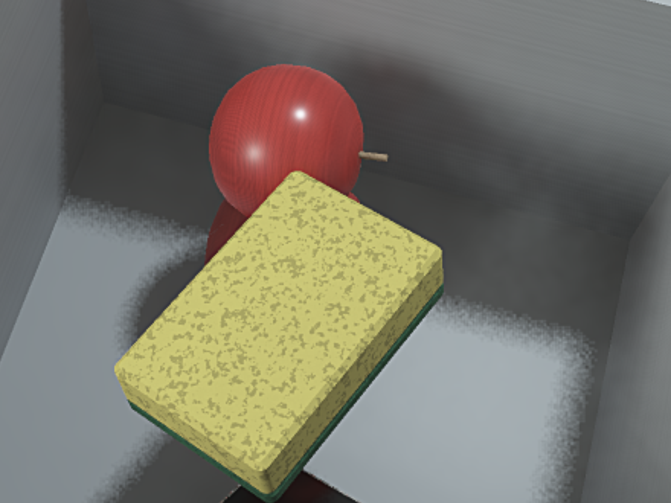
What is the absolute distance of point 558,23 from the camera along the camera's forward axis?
0.480m

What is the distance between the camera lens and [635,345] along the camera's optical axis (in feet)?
1.728

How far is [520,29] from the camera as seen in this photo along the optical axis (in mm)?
489

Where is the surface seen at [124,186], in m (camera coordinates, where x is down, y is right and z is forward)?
(-0.029, -0.094, 0.602)

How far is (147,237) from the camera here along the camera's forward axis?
1.942ft

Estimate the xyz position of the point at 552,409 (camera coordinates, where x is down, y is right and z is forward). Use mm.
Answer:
(66, 90, 571)

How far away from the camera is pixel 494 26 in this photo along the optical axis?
491 mm

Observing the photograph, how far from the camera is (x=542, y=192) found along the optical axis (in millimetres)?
589

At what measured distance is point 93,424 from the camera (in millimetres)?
556

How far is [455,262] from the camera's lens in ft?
1.956
